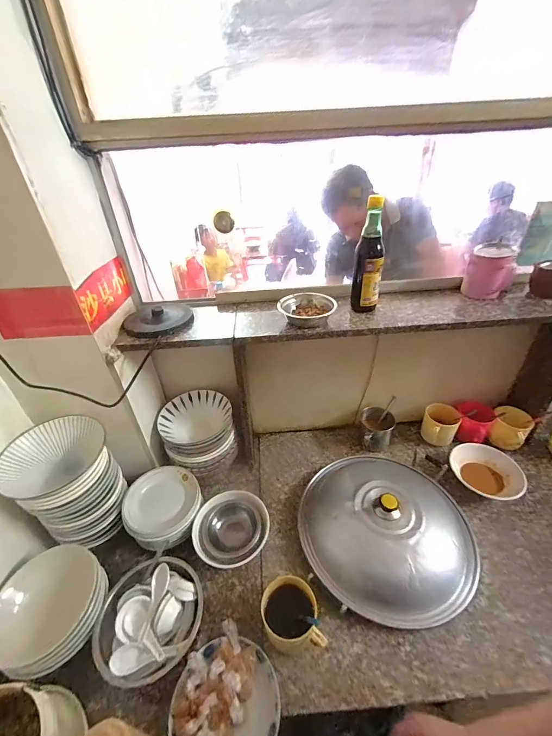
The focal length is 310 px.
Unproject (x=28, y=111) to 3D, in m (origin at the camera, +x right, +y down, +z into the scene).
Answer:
(-0.373, -0.387, 0.467)

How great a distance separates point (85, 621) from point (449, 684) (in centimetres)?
66.4

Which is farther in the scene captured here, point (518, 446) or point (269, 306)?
point (518, 446)

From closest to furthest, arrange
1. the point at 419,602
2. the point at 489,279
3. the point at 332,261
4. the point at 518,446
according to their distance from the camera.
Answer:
the point at 419,602 < the point at 489,279 < the point at 518,446 < the point at 332,261

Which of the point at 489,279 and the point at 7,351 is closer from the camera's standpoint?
the point at 7,351

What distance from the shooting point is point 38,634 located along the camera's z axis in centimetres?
53.3

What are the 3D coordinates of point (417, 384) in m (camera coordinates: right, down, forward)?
(0.437, 0.051, 0.957)

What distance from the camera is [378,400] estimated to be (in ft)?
3.133

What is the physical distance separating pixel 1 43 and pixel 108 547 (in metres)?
0.924

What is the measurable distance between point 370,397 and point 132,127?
892mm

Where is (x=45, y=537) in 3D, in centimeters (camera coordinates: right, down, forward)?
(-53.8, 39.7, 72.4)

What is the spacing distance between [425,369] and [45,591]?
40.96 inches

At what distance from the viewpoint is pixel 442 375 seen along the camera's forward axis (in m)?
0.959

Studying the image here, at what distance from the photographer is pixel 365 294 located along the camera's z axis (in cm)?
69.8

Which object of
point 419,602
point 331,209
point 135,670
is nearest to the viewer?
point 135,670

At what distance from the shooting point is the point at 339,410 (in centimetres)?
101.8

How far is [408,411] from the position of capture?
3.171ft

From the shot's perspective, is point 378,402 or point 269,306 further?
point 378,402

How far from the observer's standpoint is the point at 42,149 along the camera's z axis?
49.0 cm

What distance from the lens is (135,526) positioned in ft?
2.307

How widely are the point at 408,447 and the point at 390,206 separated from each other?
946 millimetres

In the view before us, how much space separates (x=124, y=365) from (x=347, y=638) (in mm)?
705

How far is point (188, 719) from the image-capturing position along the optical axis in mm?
501
